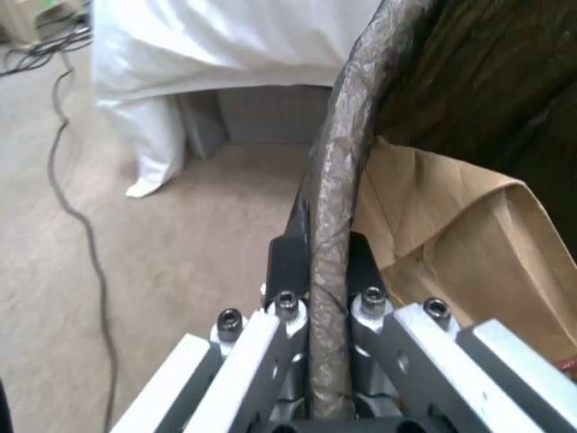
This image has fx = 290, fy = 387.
The depth of the point at column 232, row 128 is 34 inches.
The z-distance from the camera to the point at column 73, row 193 is 33 inches.
Comparing the point at column 65, row 39 and the point at column 223, row 131, the smaller distance from the camera belongs to the point at column 223, row 131.
The z-distance from the camera to the point at column 195, row 298 is 24 inches.
The straight-line distance between the point at column 232, row 128 and the point at column 110, row 331 is 20 inches.
